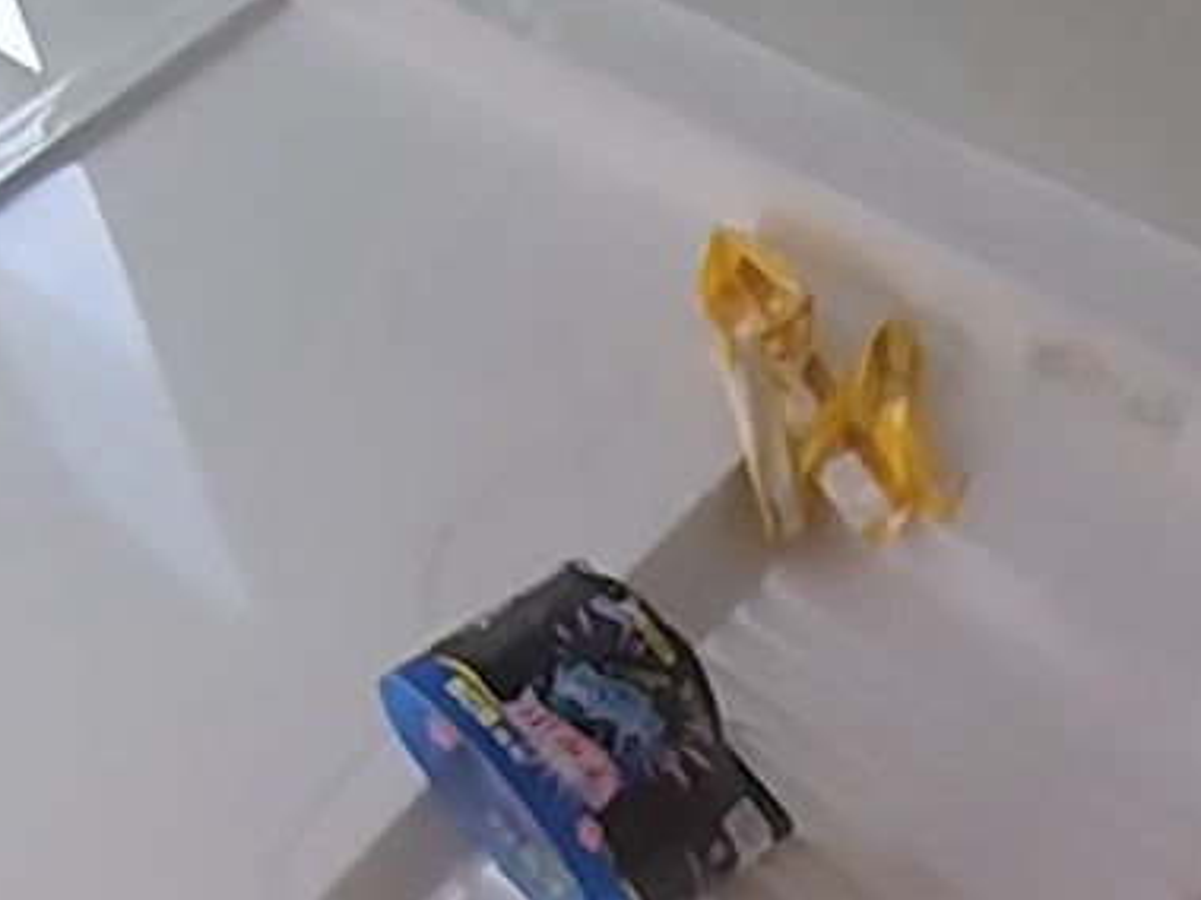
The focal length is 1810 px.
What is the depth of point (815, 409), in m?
0.76
